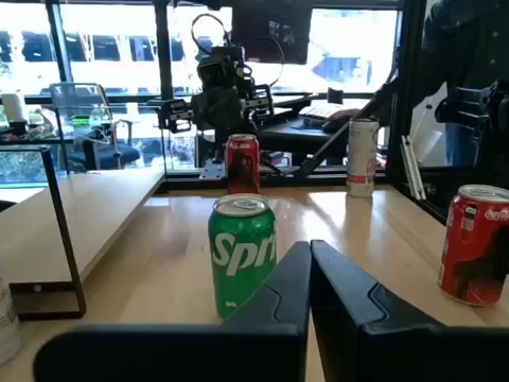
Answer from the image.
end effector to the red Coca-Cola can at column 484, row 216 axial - 22 cm
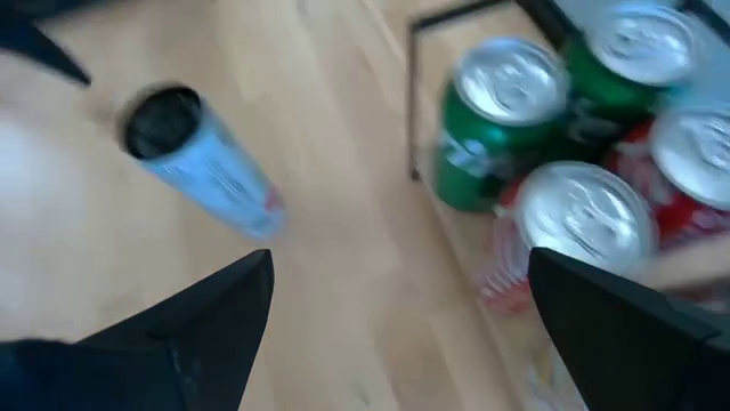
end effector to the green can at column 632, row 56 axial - 11 cm
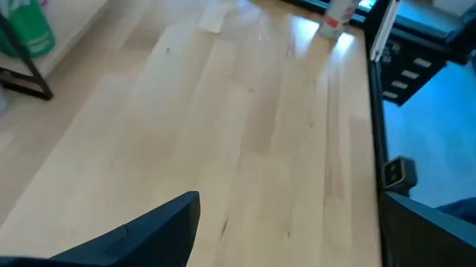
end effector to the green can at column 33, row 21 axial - 26 cm
